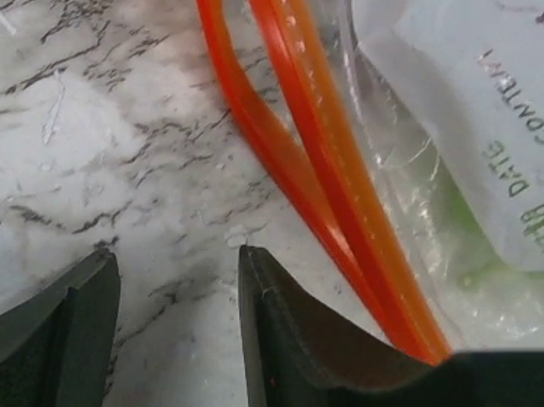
As for the spot at pixel (431, 226) and the spot at pixel (215, 358), the farther away is the spot at pixel (431, 226).
Measured point to point, the spot at pixel (170, 293) and the spot at pixel (435, 219) are 97 mm apart.
Taking depth into account, the spot at pixel (125, 288) and the spot at pixel (509, 255) are 95 mm apart.
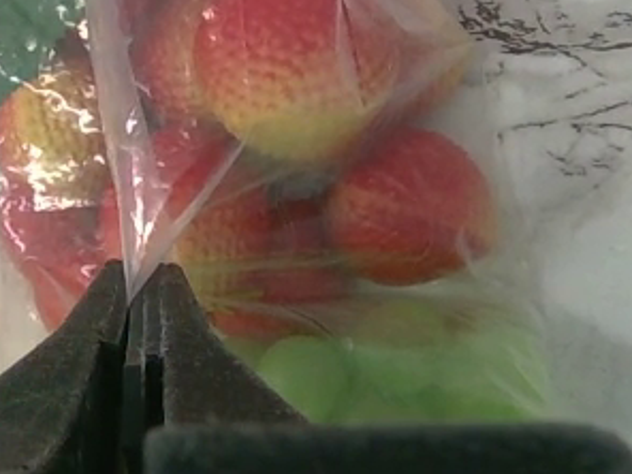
As for the spot at pixel (502, 336) and the spot at pixel (33, 103), the farther away is the spot at pixel (502, 336).
Measured point to point, the spot at pixel (502, 336) and the spot at pixel (45, 77) are 114 mm apart.
Taking depth into account, the spot at pixel (212, 92) and the spot at pixel (33, 103) are 38 mm apart.
